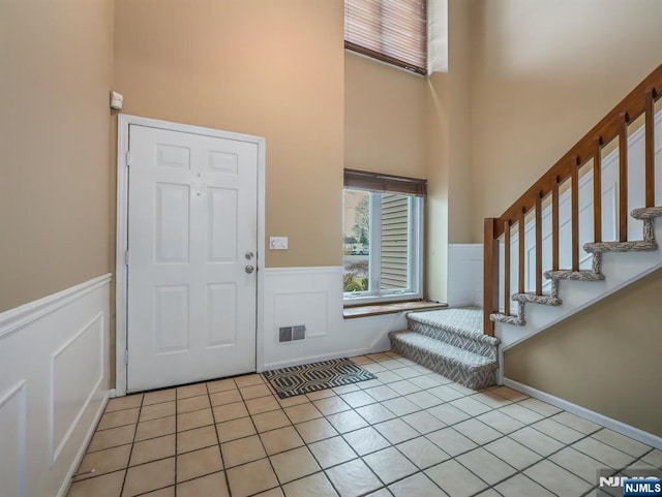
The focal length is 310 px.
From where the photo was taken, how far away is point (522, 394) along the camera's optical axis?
2.38m

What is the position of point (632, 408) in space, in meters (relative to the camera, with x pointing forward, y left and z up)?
(1.83, -1.77, -0.94)

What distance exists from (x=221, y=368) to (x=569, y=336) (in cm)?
262

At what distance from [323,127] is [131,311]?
226 cm

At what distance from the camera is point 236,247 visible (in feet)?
8.71

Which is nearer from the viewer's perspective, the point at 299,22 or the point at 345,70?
the point at 299,22

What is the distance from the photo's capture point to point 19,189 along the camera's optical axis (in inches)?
40.9

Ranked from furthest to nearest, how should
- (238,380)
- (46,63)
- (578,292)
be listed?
(238,380)
(578,292)
(46,63)

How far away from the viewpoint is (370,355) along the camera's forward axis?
3193 mm

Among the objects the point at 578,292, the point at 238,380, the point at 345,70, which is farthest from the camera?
the point at 345,70

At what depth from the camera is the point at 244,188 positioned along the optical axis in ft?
8.78

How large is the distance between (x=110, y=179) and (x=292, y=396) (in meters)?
2.05

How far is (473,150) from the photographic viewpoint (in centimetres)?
385

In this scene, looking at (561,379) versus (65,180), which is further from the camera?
(561,379)

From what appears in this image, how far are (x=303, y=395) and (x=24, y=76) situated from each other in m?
2.28

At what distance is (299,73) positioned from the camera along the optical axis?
2.91 m

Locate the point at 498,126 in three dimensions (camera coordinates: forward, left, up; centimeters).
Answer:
(358, -191, 139)

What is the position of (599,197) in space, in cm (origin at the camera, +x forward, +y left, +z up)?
(194, -166, 31)

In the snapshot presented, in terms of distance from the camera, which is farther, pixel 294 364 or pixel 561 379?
pixel 294 364

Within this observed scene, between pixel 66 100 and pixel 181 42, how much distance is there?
138 centimetres

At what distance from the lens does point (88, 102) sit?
1765 millimetres

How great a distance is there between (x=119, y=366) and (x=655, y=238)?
11.4 feet

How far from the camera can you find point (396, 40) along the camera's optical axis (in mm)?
3824
